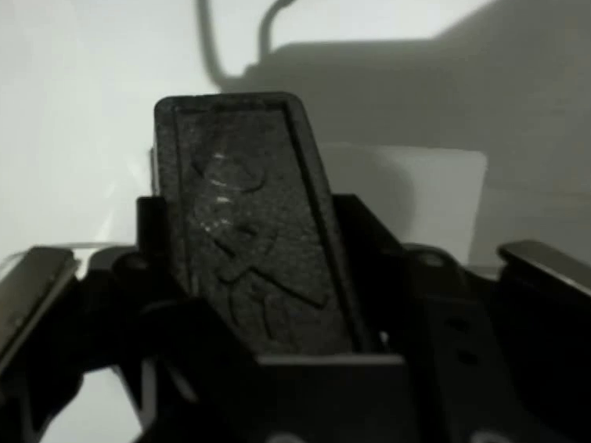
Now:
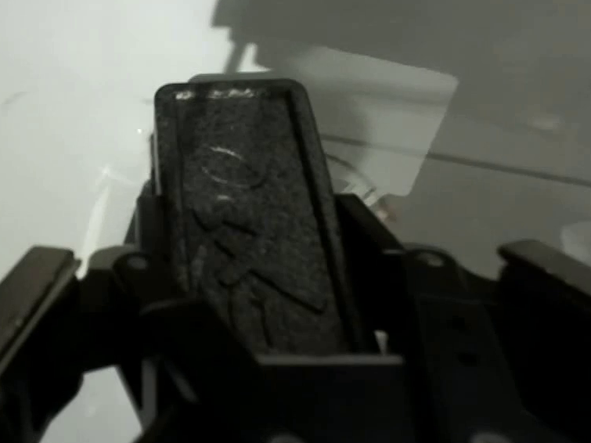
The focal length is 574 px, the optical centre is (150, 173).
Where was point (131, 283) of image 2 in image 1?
on the gripper
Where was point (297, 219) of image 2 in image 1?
moved
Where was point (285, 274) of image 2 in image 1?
moved
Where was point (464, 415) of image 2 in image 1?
on the gripper
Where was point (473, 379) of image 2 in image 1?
on the gripper
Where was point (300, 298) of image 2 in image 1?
moved
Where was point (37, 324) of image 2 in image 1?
on the gripper
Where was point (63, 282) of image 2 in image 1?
on the gripper
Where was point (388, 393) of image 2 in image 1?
on the gripper
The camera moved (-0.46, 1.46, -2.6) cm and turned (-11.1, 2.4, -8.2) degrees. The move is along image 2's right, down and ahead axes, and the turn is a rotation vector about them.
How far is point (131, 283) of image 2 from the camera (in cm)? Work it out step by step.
Match in image 1: it moves with the camera, so can't triangulate
Depth ≈ 11.6 cm
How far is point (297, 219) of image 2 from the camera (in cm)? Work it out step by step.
Match in image 1: it moved, so can't triangulate
Depth ≈ 15.1 cm
